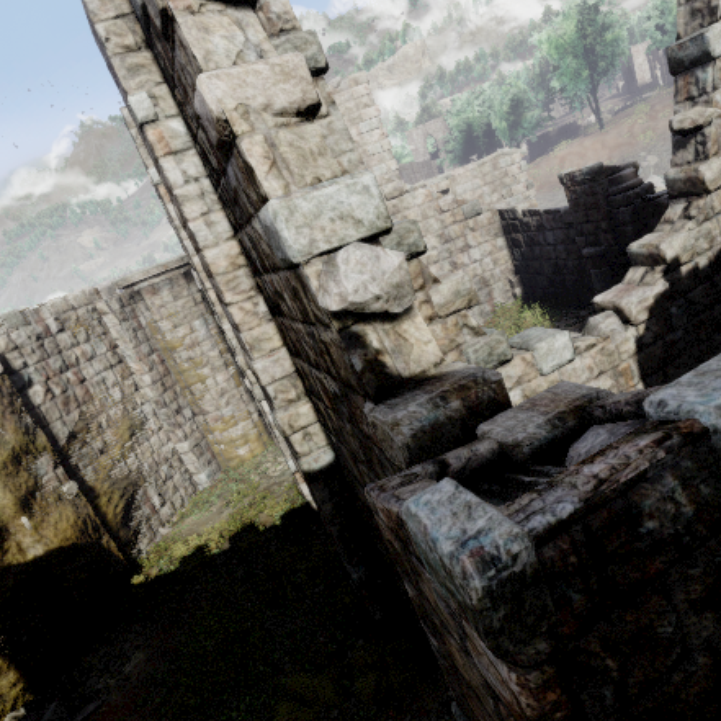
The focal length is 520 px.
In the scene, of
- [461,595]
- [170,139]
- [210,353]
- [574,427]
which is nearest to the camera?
[461,595]

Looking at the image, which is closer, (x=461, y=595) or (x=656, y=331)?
(x=461, y=595)

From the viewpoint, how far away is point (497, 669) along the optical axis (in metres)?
1.59

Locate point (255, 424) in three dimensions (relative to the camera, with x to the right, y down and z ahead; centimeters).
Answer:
(-312, 192, 1611)

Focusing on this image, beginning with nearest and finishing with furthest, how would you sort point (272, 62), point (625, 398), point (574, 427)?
1. point (625, 398)
2. point (574, 427)
3. point (272, 62)

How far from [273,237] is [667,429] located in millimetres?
2866

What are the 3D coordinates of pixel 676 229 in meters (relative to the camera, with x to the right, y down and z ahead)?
(5.29, -2.19, 8.40)

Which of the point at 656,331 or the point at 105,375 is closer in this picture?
the point at 656,331

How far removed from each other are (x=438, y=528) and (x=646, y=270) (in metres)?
8.52

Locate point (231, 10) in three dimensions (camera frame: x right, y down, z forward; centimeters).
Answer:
(-95, -262, 395)

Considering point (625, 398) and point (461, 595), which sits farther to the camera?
point (625, 398)

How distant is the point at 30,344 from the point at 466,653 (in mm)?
12491

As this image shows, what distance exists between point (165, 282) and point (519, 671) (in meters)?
14.5

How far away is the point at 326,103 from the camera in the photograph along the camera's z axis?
624 centimetres

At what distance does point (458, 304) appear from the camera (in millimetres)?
7052

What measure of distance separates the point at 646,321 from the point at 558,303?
7874mm

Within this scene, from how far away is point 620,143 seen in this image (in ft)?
162

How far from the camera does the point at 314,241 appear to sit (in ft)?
11.4

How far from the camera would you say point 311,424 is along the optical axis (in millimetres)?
6332

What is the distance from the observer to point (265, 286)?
545cm

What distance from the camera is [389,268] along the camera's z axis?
3.26 meters

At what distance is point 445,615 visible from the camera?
6.61 ft

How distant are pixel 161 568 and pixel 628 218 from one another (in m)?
13.6
